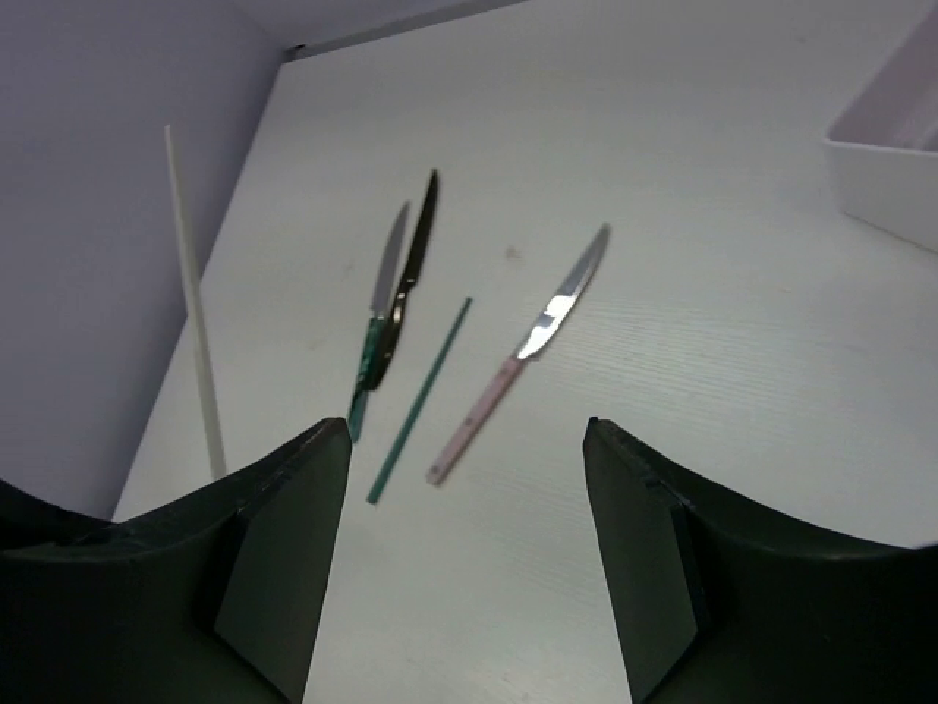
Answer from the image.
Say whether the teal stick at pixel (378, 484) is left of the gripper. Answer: Yes.
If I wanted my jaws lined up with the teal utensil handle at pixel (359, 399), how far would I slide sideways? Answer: Roughly 3.7 inches left for the teal utensil handle at pixel (359, 399).
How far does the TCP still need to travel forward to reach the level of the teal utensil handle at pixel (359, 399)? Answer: Approximately 8.7 inches.
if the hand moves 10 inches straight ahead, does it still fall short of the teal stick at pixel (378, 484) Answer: No.
